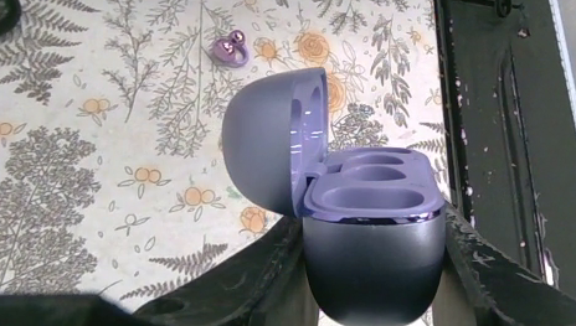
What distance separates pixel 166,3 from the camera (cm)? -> 43.5 centimetres
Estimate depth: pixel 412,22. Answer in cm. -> 47.1 centimetres
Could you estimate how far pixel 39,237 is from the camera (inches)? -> 14.3 inches
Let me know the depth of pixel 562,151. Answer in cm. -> 44.7 centimetres
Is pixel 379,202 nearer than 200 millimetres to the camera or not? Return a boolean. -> true
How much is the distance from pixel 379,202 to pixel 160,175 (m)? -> 0.308 metres
